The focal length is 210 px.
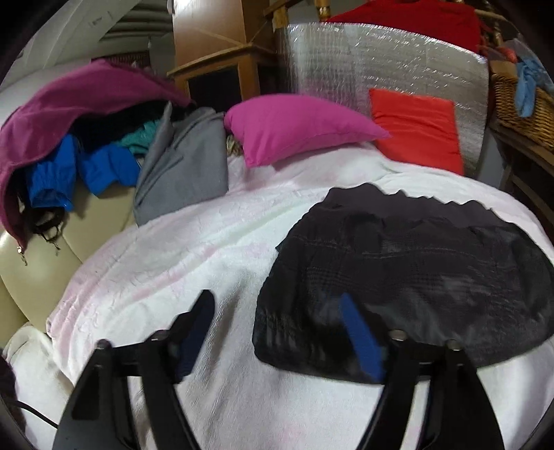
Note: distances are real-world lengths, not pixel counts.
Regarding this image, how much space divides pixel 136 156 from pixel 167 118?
13.9 cm

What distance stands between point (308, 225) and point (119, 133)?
0.581m

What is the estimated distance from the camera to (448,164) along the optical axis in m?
0.557

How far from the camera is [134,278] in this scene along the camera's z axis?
304 millimetres

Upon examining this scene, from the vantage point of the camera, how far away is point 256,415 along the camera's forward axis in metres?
0.144

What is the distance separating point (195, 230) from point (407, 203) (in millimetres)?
410

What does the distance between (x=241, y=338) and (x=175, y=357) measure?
0.522 ft

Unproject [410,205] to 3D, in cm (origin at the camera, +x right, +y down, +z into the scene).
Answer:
(24.6, -5.9, 33.3)

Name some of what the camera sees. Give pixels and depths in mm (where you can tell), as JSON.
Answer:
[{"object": "white fluffy bed cover", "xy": [207, 249], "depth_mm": 322}, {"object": "red cushion", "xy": [419, 128], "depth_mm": 594}, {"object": "magenta cushion", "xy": [295, 124], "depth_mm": 413}, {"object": "folded black fabric garment", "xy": [409, 277], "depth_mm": 171}, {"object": "woven wicker basket", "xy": [505, 99]}]

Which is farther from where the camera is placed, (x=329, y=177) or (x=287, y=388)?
(x=329, y=177)

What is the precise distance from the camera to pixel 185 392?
161 millimetres

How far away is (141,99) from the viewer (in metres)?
0.408

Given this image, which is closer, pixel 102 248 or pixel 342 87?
pixel 102 248

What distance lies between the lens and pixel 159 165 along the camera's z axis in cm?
48.7

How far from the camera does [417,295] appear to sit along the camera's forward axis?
0.152 m

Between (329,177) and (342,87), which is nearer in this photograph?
(329,177)

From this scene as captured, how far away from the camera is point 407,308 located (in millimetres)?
147

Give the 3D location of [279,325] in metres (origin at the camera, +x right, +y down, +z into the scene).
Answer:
(0.002, 0.073, 0.167)
